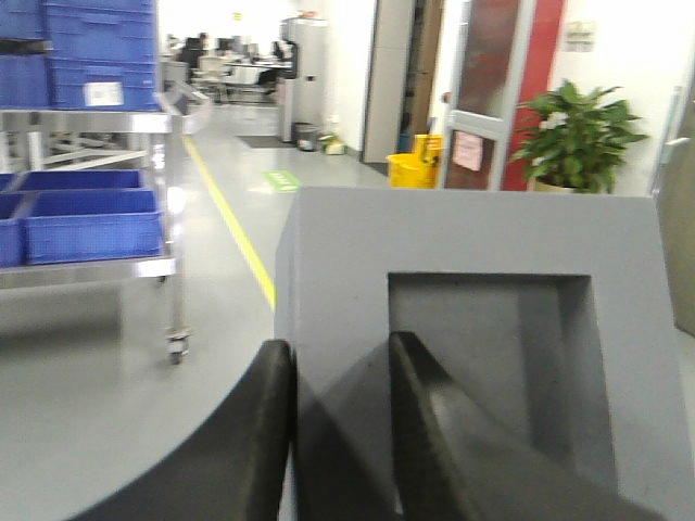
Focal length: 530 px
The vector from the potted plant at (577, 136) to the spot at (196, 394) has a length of 6.9 feet.
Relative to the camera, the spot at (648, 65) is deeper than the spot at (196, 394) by 2.5 feet.
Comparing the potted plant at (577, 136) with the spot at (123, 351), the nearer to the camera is the spot at (123, 351).
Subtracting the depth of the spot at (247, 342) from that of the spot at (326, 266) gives -6.6 feet.
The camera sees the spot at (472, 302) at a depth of 0.4 feet.
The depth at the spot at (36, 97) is 5.6 feet.
